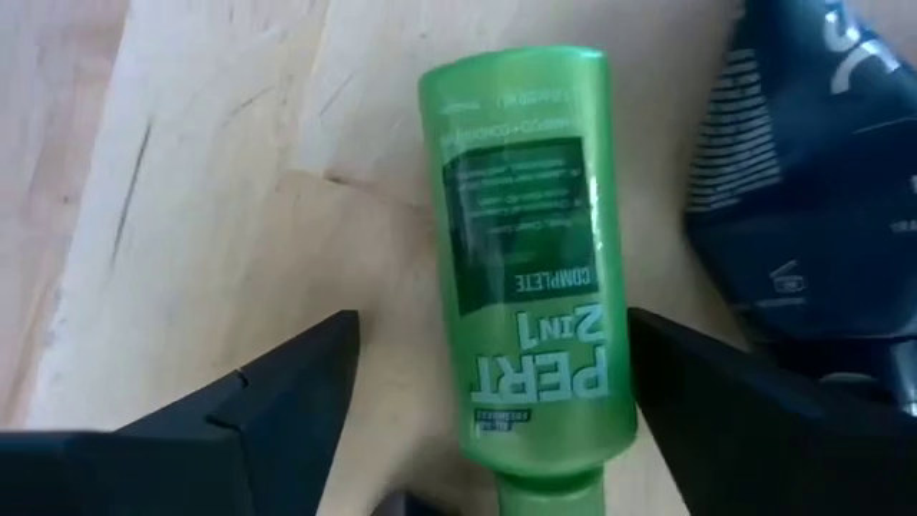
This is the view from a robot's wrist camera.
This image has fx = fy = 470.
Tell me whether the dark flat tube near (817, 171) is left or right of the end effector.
right

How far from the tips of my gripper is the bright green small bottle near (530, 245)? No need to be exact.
3 cm

